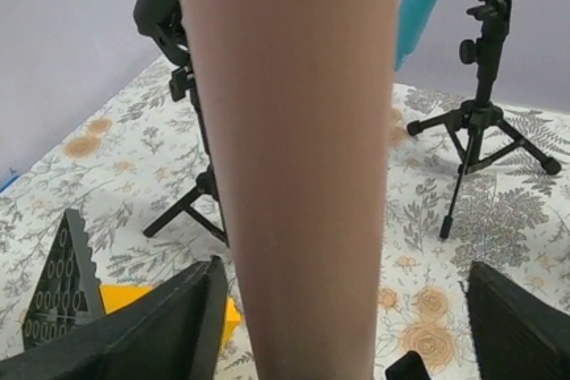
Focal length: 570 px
Question: How far left/right must the TCP travel to sit in line with the stand @ (476, 116)? I need it in centimetres. Format: JSON Use signs: + is right.
Answer: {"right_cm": 12.4}

Question: What forward advance puts the fingertips level with the stand @ (476, 116)? I need it in centimetres. Format: JSON
Answer: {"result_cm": 32.8}

